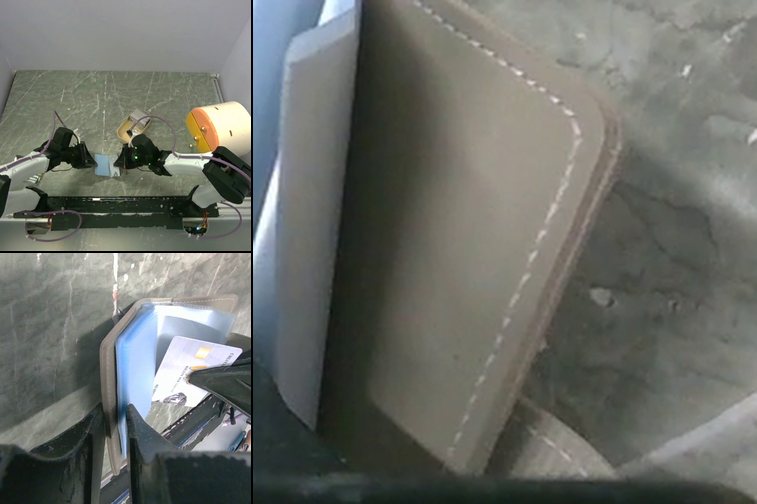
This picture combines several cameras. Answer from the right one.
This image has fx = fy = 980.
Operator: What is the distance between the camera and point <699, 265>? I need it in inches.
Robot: 5.9 inches.
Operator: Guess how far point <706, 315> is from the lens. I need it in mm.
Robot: 151 millimeters.
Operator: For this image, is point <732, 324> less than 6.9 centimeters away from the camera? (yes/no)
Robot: No.
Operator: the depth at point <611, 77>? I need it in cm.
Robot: 15.0 centimeters.
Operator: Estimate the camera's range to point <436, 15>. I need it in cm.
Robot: 15.8 centimeters.
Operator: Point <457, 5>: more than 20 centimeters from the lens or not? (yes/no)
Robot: No.
